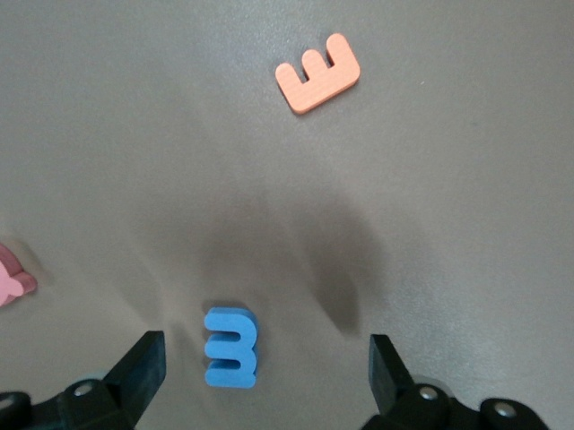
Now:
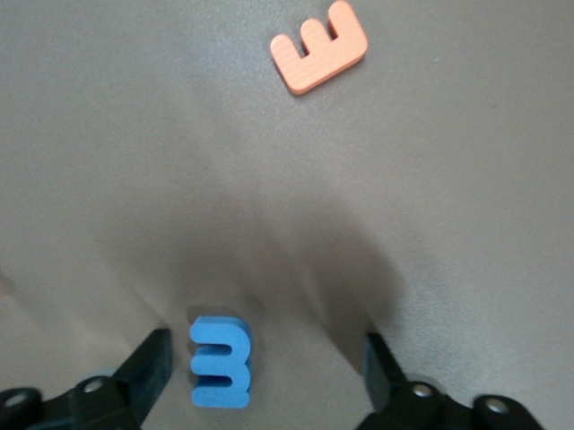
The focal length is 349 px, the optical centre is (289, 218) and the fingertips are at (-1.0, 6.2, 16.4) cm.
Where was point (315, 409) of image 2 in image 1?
[314, 392]
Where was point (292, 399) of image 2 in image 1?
[294, 382]
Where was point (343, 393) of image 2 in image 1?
[339, 378]
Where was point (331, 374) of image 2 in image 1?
[328, 361]
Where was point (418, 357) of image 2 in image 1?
[406, 347]
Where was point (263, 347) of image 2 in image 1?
[268, 334]
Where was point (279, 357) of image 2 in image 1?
[282, 343]
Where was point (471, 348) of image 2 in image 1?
[454, 339]
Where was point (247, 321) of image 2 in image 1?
[255, 311]
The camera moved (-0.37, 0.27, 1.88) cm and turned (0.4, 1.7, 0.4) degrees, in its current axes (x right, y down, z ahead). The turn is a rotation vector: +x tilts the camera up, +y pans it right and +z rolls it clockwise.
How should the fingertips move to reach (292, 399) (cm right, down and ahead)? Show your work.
Match in image 1: (294, 382)
Lens distortion: small
With the camera's turn undone = (294, 382) rotated by (-0.4, -1.7, -0.4) degrees = (285, 385)
Shift in y = 385 - 399 = -14 px
Pixels from centre = 385 - 218 = 167 px
Depth = (focal length * move down - pixels from centre * move ahead) / shift = (349 * 0.27 - 167 * 1.88) / (-14) = (94.23 - 313.96) / (-14) = -219.73 / (-14) = 15.7 cm
Right of the camera = (x - centre x) * depth / focal length = (292 - 289) * 15.7 / 349 = 0.1 cm
Down from the camera = (y - centre y) * depth / focal length = (399 - 218) * 15.7 / 349 = 8.1 cm
From the fingertips = (right, down, depth) - fingertips = (0.1, 8.1, 15.7) - (-1.0, 6.2, 16.4) = (1.1, 1.9, -0.7) cm
Would the fingertips close on that exact spot? no
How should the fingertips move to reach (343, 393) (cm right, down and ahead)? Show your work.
Match in image 1: (339, 378)
Lens distortion: small
With the camera's turn undone = (339, 378) rotated by (-0.4, -1.7, -0.4) degrees = (330, 380)
Shift in x = 330 - 343 = -13 px
Pixels from centre = 330 - 289 = 41 px
Depth = (focal length * move right - pixels from centre * move ahead) / shift = (349 * (-0.37) - 41 * 1.88) / (-13) = (-129.13 - 77.08) / (-13) = -206.21 / (-13) = 15.9 cm
Right of the camera = (x - centre x) * depth / focal length = (343 - 289) * 15.9 / 349 = 2.5 cm
Down from the camera = (y - centre y) * depth / focal length = (393 - 218) * 15.9 / 349 = 8.0 cm
From the fingertips = (right, down, depth) - fingertips = (2.5, 8.0, 15.9) - (-1.0, 6.2, 16.4) = (3.5, 1.8, -0.5) cm
Would the fingertips close on that exact spot? maybe
